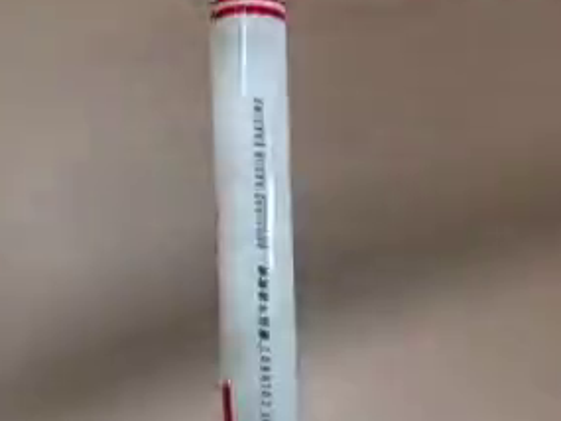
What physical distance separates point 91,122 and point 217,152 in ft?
1.040

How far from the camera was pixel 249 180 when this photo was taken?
5.66 inches

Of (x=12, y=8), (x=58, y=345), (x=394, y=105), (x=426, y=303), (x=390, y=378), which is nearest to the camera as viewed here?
(x=12, y=8)

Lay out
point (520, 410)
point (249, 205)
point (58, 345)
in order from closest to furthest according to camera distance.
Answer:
point (249, 205)
point (58, 345)
point (520, 410)

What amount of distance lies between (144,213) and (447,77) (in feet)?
0.713

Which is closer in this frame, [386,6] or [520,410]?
[386,6]

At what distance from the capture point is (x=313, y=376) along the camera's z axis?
66.8cm

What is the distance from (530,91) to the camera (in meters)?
0.533

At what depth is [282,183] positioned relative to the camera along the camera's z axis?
14.7 centimetres

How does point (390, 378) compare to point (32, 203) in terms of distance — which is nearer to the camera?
point (32, 203)

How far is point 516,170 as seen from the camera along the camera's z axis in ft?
1.903

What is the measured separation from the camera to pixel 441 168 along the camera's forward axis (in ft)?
1.819

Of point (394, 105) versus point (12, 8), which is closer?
point (12, 8)

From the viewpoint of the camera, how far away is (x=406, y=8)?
0.464 metres

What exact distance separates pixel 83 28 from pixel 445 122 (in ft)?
0.818

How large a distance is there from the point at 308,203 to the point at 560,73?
0.198 meters

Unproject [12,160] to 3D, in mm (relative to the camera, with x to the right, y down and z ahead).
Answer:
(-154, -28, 448)

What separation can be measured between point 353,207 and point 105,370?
0.745ft

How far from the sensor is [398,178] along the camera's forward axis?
549 mm

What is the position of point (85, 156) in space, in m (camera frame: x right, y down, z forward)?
(-0.115, -0.032, 0.460)

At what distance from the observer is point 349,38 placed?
465mm

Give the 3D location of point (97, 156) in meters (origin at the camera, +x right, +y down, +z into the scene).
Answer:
(-0.109, -0.032, 0.463)

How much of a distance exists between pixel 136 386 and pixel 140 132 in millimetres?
237
